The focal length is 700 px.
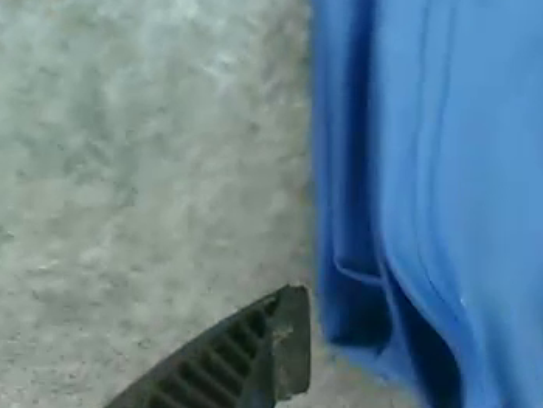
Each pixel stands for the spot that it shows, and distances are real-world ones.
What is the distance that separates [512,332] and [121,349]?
92mm

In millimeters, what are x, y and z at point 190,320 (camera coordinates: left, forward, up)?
(19, 171, -28)

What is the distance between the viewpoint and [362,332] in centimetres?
16.2

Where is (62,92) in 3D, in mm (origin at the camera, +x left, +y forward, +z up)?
(41, 143, 22)

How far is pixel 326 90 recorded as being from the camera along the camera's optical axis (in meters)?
0.143

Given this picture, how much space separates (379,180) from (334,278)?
0.098 ft

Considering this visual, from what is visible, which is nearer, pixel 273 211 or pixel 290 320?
pixel 290 320

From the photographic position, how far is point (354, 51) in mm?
139

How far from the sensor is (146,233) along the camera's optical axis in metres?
0.160

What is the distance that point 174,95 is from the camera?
0.477ft

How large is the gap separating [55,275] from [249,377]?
7.3 cm

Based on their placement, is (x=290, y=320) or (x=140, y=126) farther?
(x=140, y=126)

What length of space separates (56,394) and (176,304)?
0.039m

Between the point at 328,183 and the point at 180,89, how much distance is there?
1.43 inches

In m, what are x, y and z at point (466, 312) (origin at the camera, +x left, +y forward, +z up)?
(-0.042, 0.148, -0.024)

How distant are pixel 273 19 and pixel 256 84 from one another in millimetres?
14

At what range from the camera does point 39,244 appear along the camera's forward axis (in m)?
0.159

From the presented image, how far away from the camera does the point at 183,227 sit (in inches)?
6.29

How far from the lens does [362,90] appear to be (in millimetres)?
142

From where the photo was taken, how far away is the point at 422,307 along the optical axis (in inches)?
5.66

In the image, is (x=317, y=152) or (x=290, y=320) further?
(x=317, y=152)
